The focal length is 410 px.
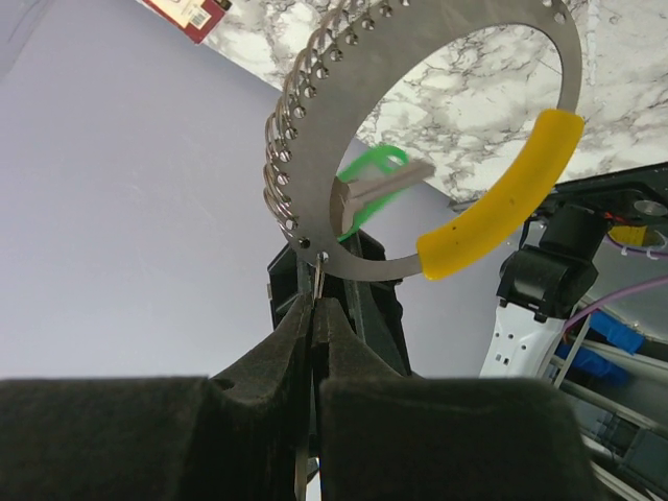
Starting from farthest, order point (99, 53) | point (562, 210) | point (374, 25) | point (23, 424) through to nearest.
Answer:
point (99, 53) > point (562, 210) > point (374, 25) > point (23, 424)

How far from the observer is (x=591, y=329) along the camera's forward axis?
2320mm

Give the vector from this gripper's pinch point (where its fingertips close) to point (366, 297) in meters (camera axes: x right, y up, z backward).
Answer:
(0.021, -0.002, -0.035)

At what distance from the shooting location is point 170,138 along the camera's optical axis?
686mm

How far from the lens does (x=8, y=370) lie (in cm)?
65.4

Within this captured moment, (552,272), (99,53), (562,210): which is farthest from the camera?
(99,53)

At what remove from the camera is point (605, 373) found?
2.352m

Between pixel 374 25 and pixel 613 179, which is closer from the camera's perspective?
pixel 374 25

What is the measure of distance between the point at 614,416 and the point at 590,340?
41.1cm

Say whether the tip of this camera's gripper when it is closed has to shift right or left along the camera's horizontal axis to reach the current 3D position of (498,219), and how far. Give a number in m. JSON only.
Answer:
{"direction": "right", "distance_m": 0.072}

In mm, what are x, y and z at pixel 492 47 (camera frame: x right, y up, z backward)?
(129, 170, -337)

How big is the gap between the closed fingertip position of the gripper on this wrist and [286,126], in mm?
62

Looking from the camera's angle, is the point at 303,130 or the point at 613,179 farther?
the point at 613,179

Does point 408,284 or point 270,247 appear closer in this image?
point 270,247

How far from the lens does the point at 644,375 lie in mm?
2212

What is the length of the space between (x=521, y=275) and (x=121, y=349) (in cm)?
62.8

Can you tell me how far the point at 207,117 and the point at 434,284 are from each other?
1.668 ft

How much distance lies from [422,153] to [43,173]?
0.601 metres

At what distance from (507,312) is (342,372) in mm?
461

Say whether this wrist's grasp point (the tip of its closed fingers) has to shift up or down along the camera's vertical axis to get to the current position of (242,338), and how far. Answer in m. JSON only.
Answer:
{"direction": "down", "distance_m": 0.133}

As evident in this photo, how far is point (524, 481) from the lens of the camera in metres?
0.029

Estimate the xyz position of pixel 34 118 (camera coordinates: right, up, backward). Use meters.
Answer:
(-0.480, 0.214, -0.648)

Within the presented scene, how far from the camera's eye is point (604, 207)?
46.4cm

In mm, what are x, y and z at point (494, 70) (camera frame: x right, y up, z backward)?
(140, 161, -361)

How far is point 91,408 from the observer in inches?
1.27

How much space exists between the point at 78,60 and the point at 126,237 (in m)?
0.295

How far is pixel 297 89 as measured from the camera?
12.3cm
